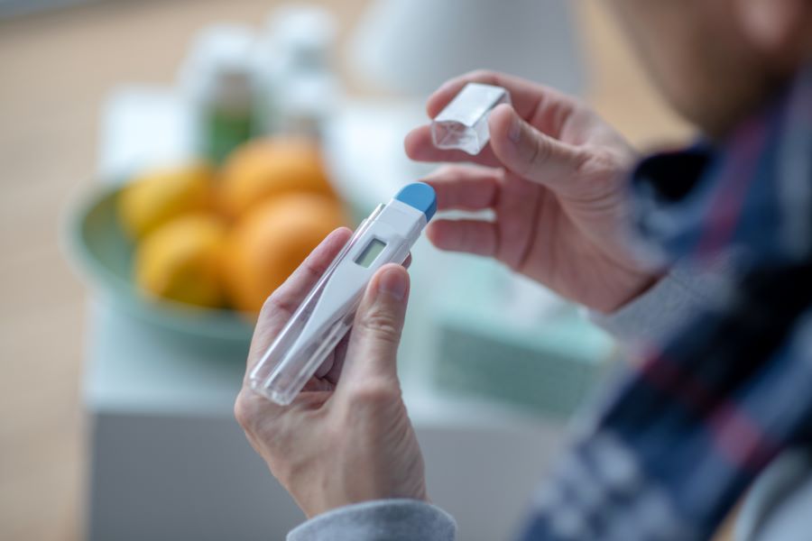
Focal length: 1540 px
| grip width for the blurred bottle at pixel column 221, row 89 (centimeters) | 6.1 |
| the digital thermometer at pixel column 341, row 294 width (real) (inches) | 0.8 |
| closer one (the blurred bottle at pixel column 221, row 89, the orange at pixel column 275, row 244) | orange |
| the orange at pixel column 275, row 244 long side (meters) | 0.089 |
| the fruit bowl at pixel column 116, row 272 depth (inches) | 45.1 |
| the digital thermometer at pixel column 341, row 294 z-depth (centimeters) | 70.5 |
